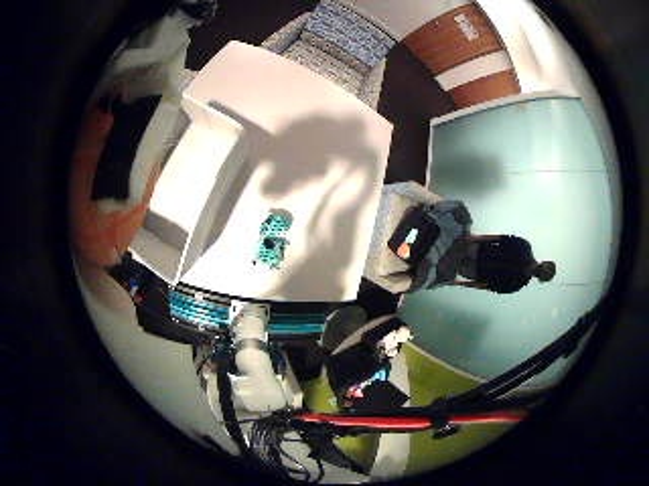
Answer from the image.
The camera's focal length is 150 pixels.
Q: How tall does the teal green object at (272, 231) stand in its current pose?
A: 9.1 centimetres
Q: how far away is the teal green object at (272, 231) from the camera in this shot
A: 34.6 centimetres
